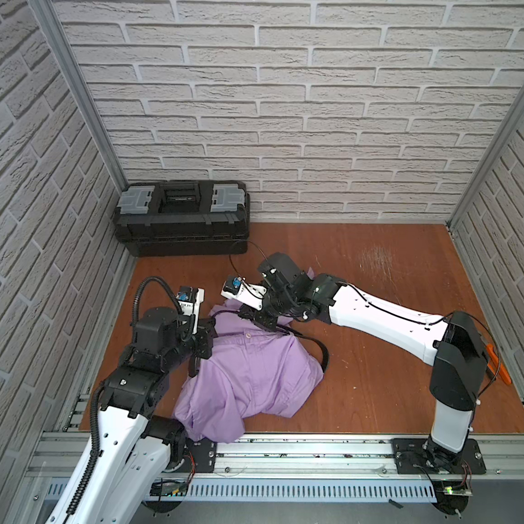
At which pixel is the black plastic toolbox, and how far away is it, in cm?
(152, 218), 99.5 cm
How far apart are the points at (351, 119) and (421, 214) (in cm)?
50.0
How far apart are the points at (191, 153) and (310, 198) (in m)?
0.435
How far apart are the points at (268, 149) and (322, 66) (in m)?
0.289
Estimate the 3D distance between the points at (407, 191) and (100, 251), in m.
1.044
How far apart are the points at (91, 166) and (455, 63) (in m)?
1.036
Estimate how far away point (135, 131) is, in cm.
99.8
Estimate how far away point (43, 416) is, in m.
0.780
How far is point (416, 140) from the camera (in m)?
1.023
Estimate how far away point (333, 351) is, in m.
0.909
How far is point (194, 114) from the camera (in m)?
0.958
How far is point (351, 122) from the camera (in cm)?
97.7
